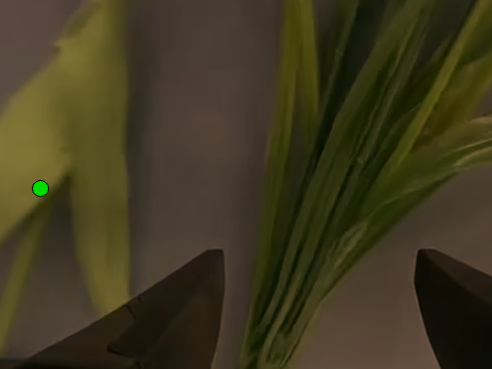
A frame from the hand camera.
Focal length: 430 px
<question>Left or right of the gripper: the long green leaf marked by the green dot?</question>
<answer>left</answer>
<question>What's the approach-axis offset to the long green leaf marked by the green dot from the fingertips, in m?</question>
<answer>0.009 m</answer>
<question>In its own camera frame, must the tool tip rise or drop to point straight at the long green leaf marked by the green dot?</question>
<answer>up</answer>
